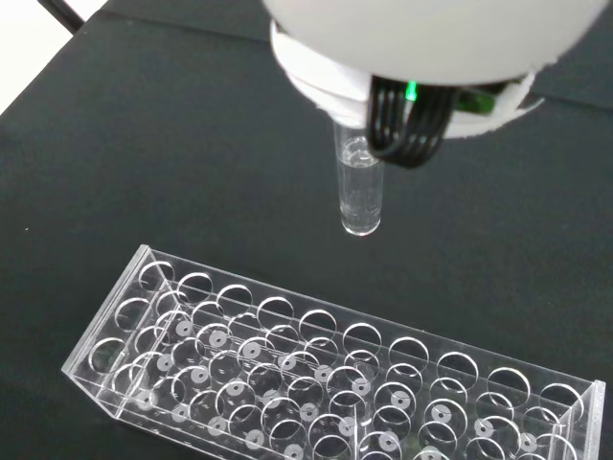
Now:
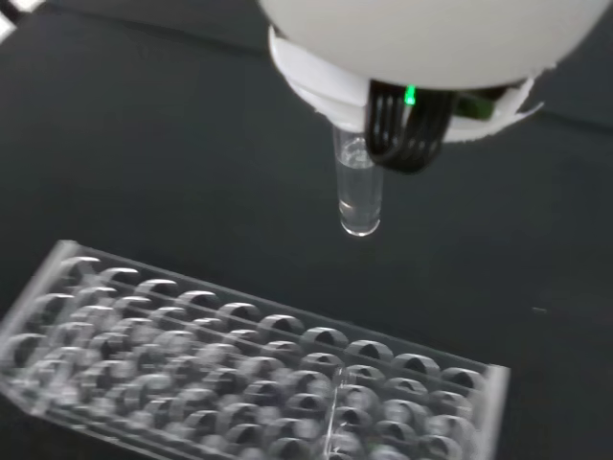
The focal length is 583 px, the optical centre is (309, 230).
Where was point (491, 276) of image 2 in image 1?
[579, 284]
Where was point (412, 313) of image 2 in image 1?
[494, 323]
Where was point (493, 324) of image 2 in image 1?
[583, 335]
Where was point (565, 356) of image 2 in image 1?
out of view
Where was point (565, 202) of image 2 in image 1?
out of view
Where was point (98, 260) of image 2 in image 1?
[175, 265]
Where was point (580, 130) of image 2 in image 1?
out of view
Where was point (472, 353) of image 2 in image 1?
[561, 365]
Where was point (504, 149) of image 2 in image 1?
[587, 150]
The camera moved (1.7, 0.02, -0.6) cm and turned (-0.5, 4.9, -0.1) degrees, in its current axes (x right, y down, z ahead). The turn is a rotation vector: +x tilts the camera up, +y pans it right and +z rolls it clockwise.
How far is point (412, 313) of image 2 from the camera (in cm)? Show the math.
Match in image 1: (494, 323)
Lens distortion: small
Without the rotation = (494, 323) rotated by (0.5, -4.9, 0.1) degrees = (440, 316)
Shift in x = 440 - 412 = 28 px
Pixels from centre = 440 - 309 = 131 px
Depth = (focal length * move right - pixels from centre * move ahead) / shift = (583 * 1.7 - 131 * (-0.6)) / 28 = (991.1 - (-78.6)) / 28 = 1069.7 / 28 = 38.2 cm
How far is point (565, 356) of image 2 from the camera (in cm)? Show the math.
Match in image 1: out of view, so can't triangulate
Estimated depth ≈ 37.3 cm
